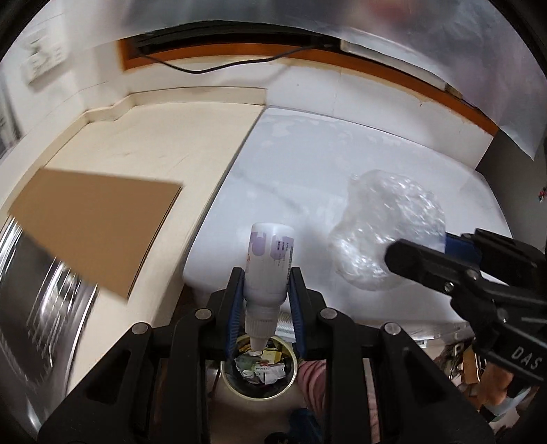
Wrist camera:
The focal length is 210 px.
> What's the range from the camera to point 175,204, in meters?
0.26 m
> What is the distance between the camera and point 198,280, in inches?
8 in
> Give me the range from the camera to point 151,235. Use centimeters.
23 cm
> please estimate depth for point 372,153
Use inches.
14 in
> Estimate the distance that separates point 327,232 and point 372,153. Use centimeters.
22 cm
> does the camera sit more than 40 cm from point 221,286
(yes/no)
no
